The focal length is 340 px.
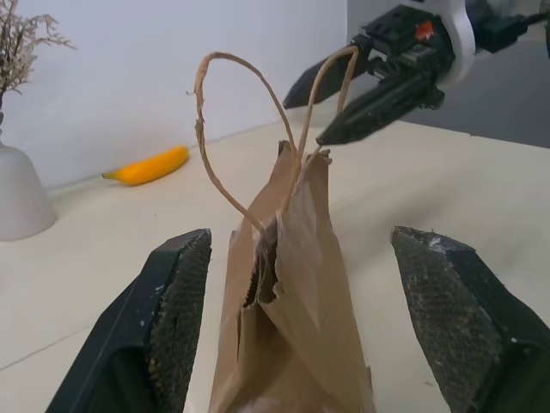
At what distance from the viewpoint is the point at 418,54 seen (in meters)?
0.204

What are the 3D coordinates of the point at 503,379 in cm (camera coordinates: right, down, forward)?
(4.1, 3.1, 6.0)

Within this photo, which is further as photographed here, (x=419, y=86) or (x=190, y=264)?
(x=419, y=86)

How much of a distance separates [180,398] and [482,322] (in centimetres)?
6.4

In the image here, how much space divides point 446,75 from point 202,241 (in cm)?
20.6

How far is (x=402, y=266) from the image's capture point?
9.7cm

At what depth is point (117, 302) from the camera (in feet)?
0.221

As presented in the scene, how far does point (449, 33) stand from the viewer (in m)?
0.207

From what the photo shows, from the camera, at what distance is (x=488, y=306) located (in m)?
0.063

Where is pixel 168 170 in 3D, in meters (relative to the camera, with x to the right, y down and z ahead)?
(-0.196, -0.071, 0.624)

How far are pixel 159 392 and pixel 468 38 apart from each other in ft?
0.798

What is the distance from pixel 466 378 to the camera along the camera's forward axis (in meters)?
0.067

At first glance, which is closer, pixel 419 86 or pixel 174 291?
pixel 174 291

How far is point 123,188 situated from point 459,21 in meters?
0.547

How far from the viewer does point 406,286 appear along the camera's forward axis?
0.096 metres

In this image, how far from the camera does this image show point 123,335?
61mm

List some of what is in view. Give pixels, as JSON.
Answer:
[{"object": "bag", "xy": [296, 301]}]

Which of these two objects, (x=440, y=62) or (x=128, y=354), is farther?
(x=440, y=62)
